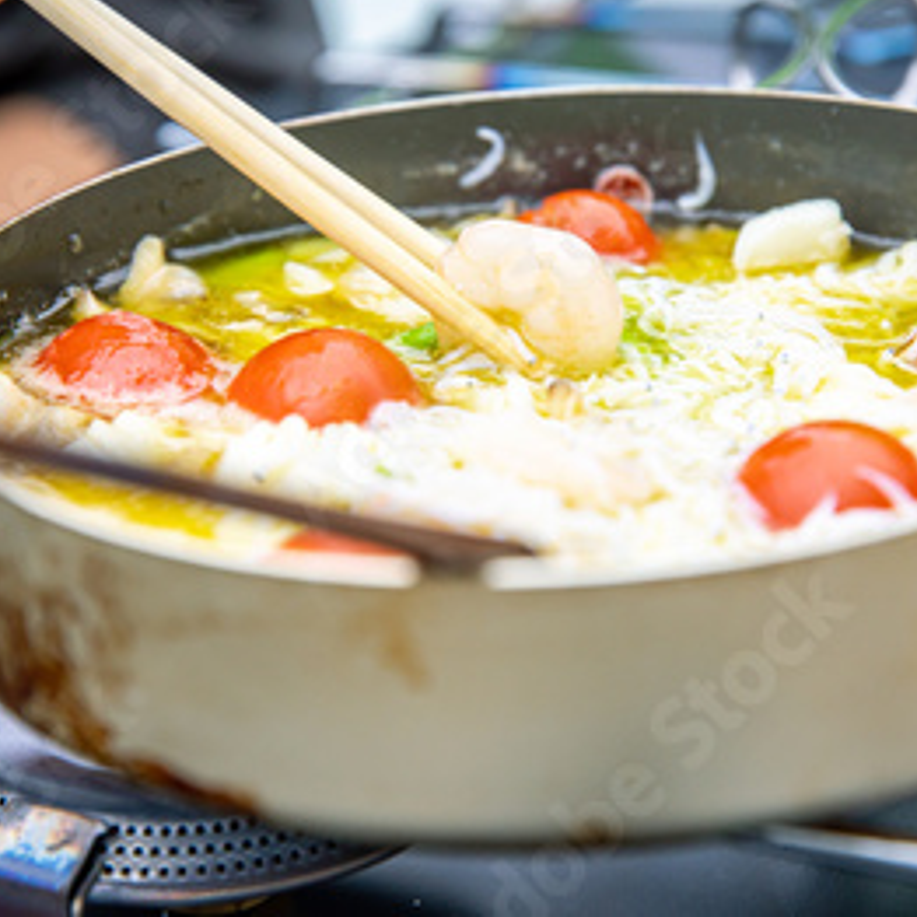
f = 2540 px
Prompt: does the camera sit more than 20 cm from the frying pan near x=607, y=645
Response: yes

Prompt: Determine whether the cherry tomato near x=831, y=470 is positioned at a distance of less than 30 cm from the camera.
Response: no

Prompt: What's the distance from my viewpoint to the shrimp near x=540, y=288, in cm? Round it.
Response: Approximately 42 cm.

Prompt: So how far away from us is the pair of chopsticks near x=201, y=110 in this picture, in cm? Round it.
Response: It's 42 cm away.

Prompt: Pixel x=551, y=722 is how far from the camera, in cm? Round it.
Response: 32 cm, roughly.

